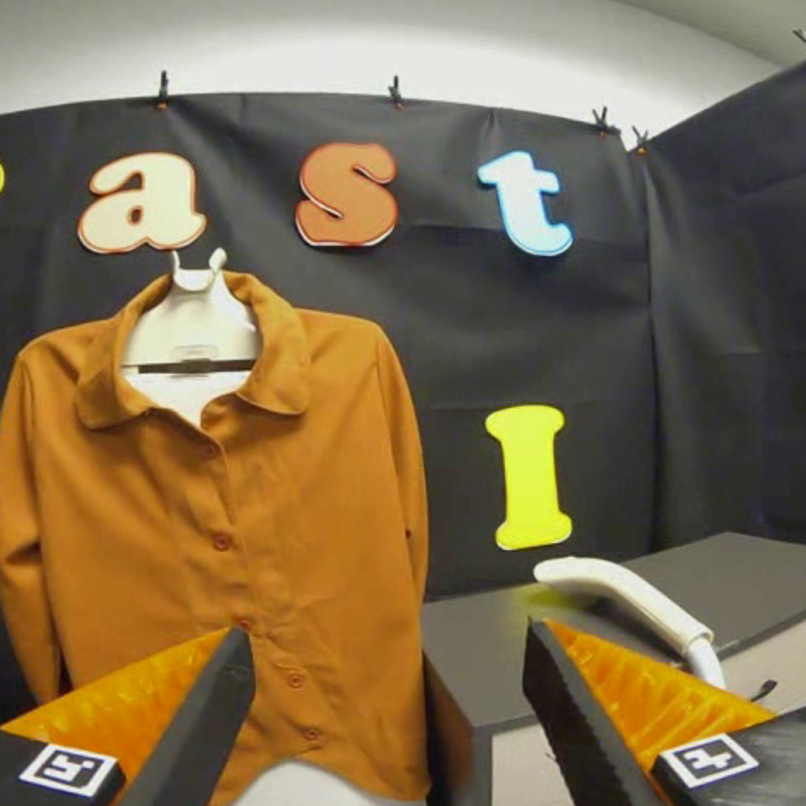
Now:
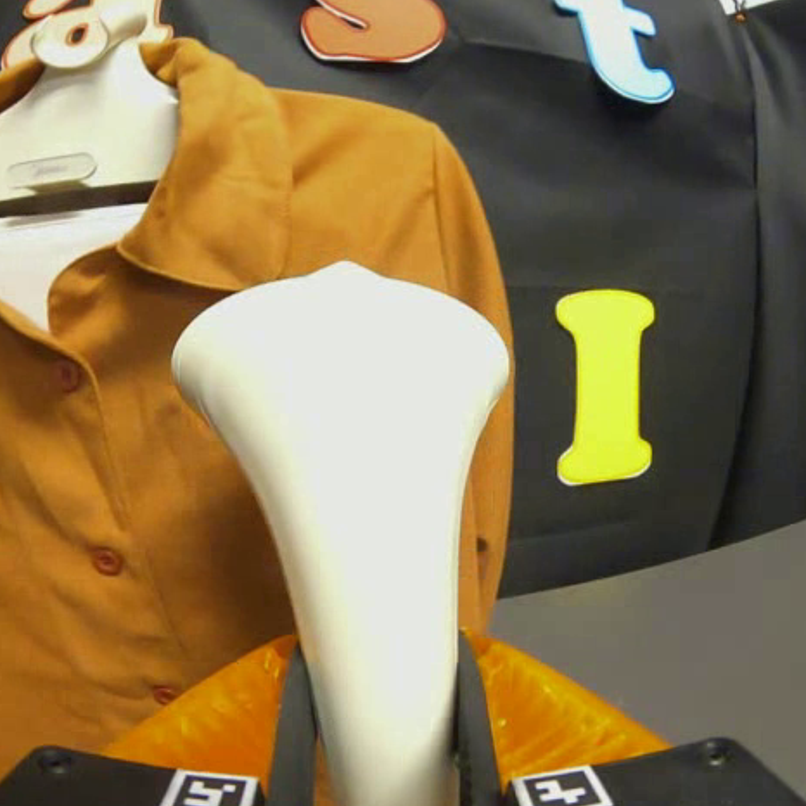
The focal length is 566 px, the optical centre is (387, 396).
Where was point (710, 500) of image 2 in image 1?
hidden
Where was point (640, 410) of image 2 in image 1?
[558, 492]
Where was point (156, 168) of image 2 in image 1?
[247, 354]
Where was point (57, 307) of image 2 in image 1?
[205, 418]
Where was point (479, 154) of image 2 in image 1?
[423, 315]
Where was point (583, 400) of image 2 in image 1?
[511, 487]
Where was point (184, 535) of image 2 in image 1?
[264, 528]
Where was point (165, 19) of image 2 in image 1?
[200, 208]
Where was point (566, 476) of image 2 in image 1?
[503, 543]
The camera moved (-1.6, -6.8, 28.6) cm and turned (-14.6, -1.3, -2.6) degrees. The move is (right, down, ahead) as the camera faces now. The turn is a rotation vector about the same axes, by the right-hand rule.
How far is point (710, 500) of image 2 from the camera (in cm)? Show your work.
In image 1: hidden, so can't triangulate
Depth ≈ 90.5 cm
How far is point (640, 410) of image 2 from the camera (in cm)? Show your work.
In image 1: (558, 492)
Lens distortion: too large to triangulate
Depth ≈ 82.1 cm
